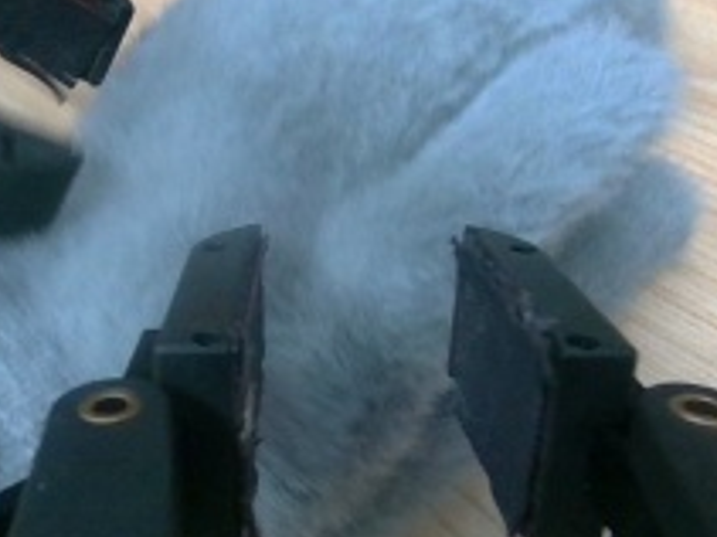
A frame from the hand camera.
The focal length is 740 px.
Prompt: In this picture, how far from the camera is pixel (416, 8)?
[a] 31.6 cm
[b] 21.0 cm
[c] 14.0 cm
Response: c

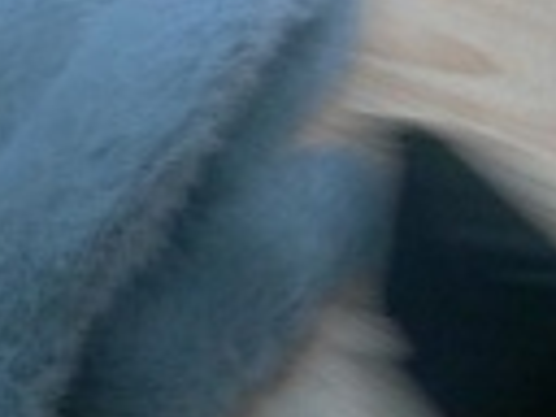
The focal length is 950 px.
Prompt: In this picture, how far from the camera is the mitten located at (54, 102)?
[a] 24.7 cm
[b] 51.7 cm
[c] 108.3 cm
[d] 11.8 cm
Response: d

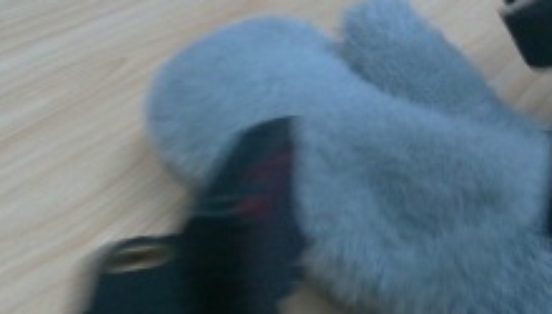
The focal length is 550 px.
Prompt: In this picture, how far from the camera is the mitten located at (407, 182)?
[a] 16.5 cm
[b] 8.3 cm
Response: a

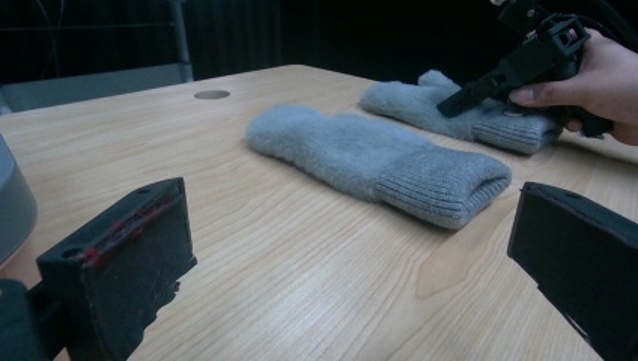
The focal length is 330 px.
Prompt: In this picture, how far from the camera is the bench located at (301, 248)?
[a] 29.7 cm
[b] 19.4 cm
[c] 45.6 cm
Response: b

